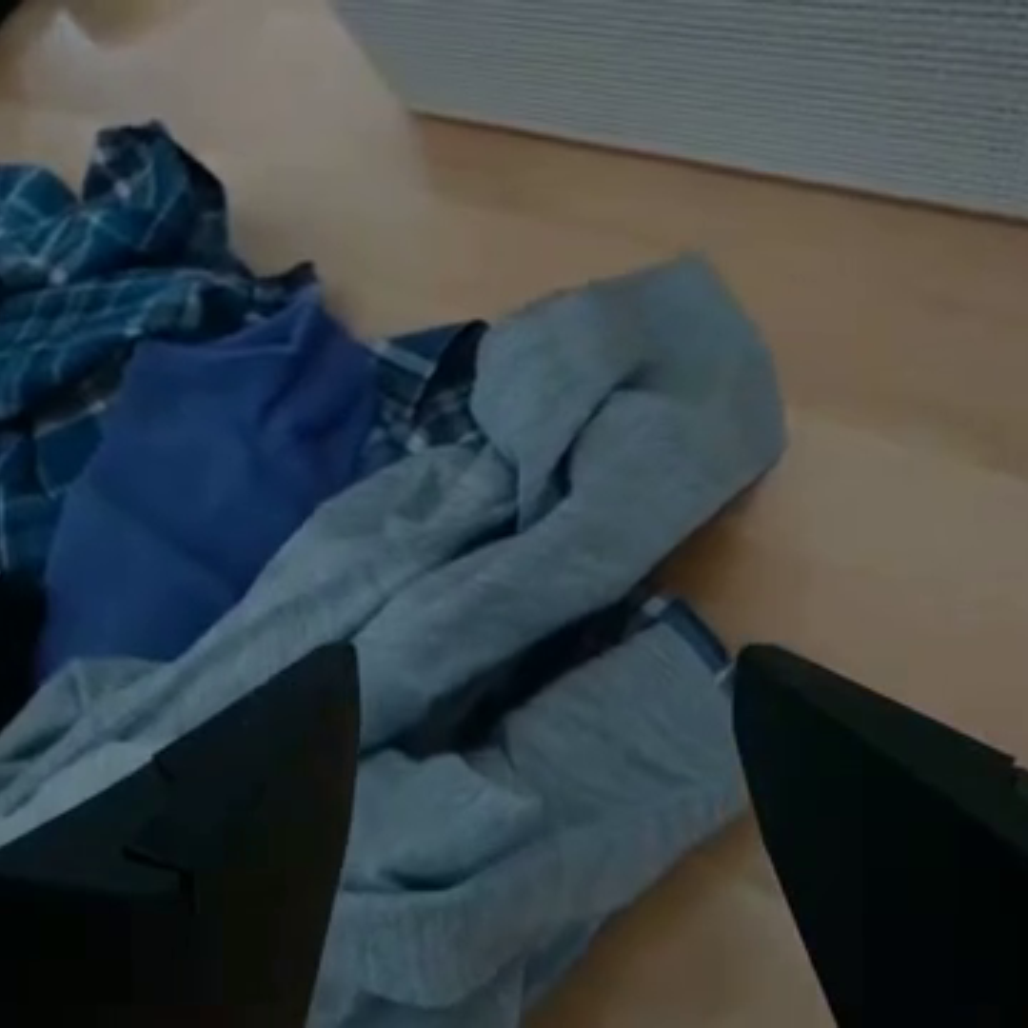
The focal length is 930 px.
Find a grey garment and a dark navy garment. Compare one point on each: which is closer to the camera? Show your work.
Grey garment: pixel (504, 532), depth ≈ 25.3 cm
Dark navy garment: pixel (238, 424), depth ≈ 30.5 cm
Comparison: 25.3 < 30.5
Answer: grey garment
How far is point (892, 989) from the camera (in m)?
0.07
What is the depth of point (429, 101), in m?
0.38
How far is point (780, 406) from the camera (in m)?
0.28
